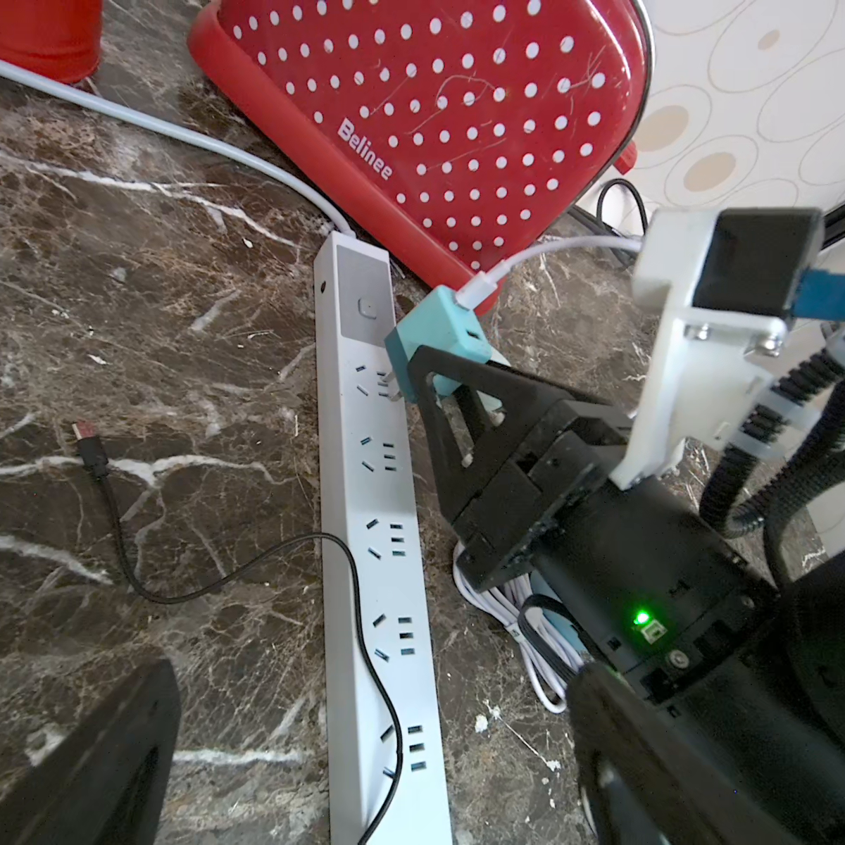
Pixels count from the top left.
I'm teleoperating. How do I nudge the gripper in its own frame to get to the red cup? A rough figure will do. -> 174 mm to the left, then 146 mm up, then 251 mm forward
Fingertips to the white power strip, what's the distance? A rough figure will do. -> Approximately 170 mm
